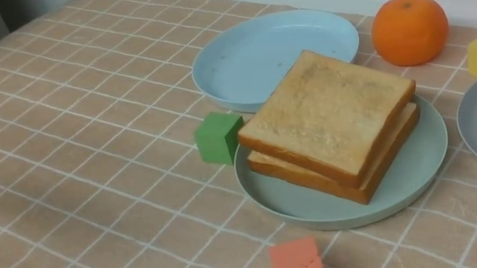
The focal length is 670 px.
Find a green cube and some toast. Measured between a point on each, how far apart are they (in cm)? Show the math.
Green cube: pixel (214, 135), depth ~ 60.8 cm
Toast: pixel (336, 102), depth ~ 58.0 cm
Offset in the image plane ~ 11.3 cm
Depth offset = 60.8 - 58.0 = 2.8 cm
Straight-line distance = sqrt(offset in the image plane**2 + depth offset**2) = sqrt(11.3**2 + 2.8**2) = 11.6 cm
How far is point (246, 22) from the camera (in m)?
0.797
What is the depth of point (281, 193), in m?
0.575
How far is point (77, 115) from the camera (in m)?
0.752
